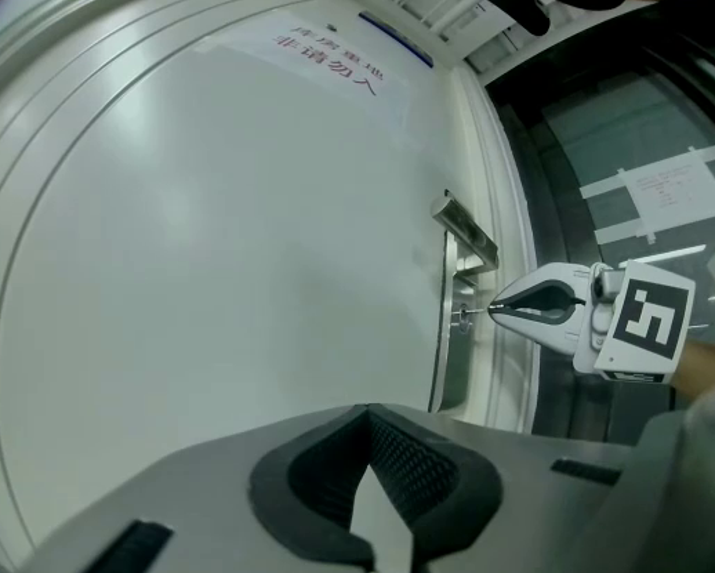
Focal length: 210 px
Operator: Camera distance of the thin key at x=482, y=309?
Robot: 27.8 cm.
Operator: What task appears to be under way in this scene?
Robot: A gripper appears to be using a key in the lock of a door.
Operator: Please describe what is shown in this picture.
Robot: A wide-angle view shows a pale door with a metal handle and a sign in red Chinese characters, while a white gripper with black jaws and a black-and-white marker reaches toward the lock and another gripper's jaws appear in the foreground.
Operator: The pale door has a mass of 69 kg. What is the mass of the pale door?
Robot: 69 kg
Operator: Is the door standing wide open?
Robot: No, it is not.
